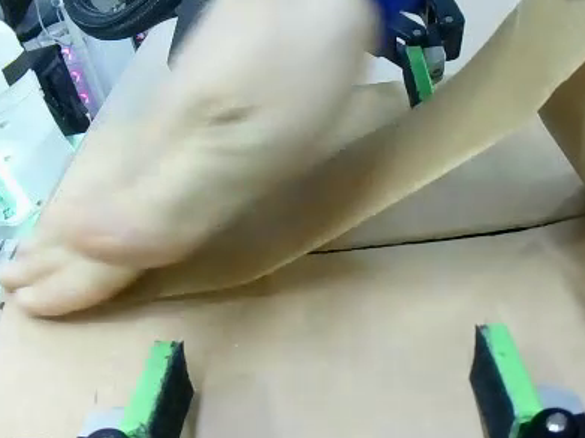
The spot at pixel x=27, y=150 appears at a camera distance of 617 millimeters.
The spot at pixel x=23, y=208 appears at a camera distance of 635 millimeters.
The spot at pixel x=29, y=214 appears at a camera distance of 640 millimeters.
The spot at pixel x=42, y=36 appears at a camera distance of 2002 millimeters.
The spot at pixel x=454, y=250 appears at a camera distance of 194 millimeters.
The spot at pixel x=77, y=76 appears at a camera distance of 2187 millimeters.
